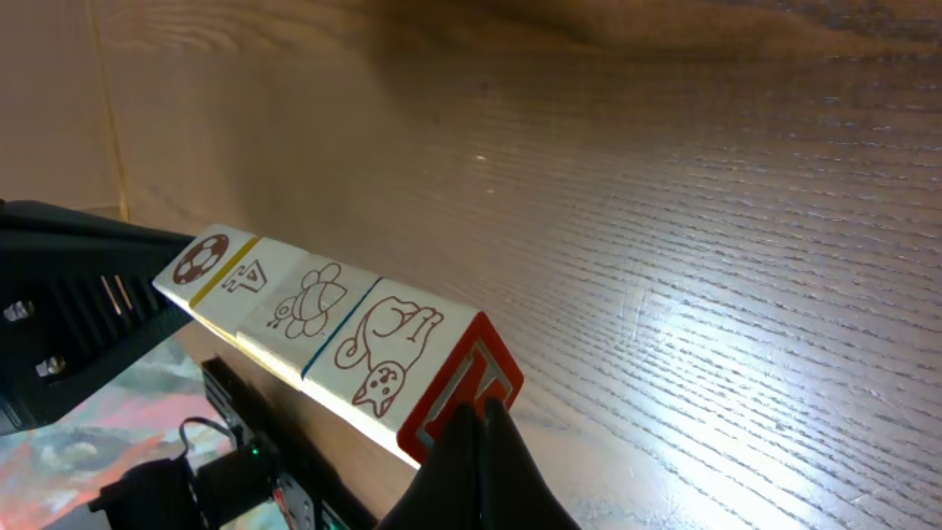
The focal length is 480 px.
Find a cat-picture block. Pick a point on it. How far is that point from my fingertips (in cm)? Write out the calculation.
Where the fingertips would meet: pixel (465, 438), depth: about 9.5 cm
Cat-picture block: pixel (390, 352), depth: about 10.0 cm
Ahead = object depth - fingertip depth = 10.0 - 9.5 = 0.5 cm
Right of the fingertips: about -1.6 cm
Down from the fingertips: about -1.6 cm
Straight-line distance = sqrt(ahead^2 + right^2 + down^2) = sqrt(0.5^2 + (-1.6)^2 + (-1.6)^2) = 2.3 cm
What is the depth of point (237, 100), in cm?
42.4
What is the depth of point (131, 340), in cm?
17.0
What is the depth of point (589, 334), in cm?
22.1
